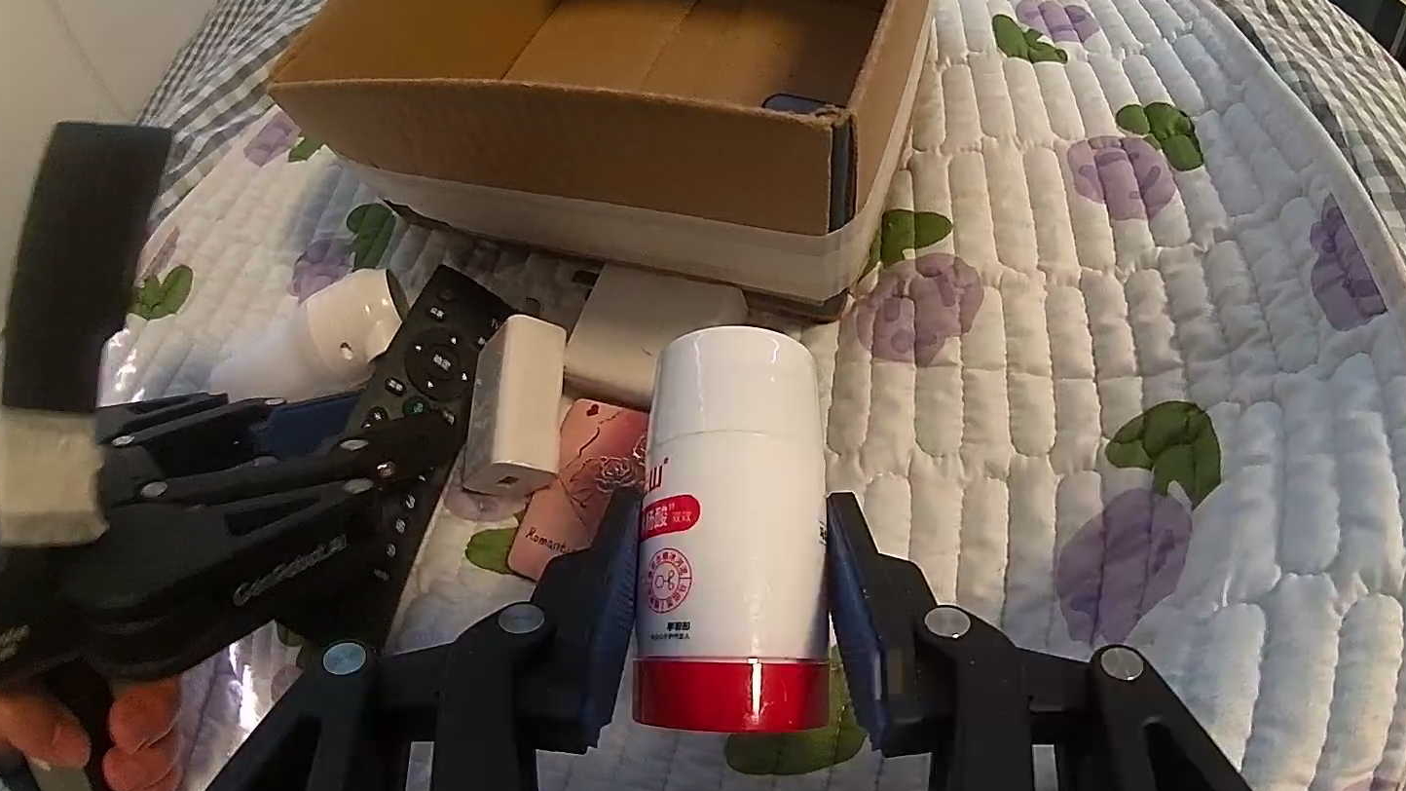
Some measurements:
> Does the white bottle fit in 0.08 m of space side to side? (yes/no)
Yes
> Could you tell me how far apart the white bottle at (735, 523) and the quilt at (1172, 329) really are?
0.144 m
